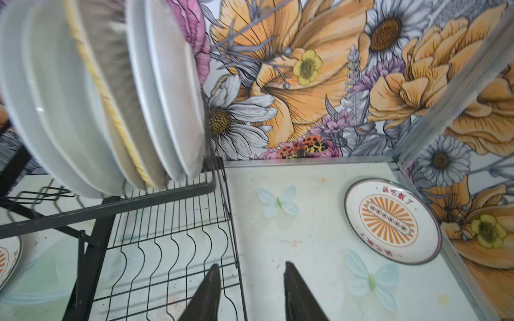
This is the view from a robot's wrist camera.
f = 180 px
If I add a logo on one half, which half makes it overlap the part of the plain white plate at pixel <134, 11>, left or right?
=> Left.
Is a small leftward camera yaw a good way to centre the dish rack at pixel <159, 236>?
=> Yes.
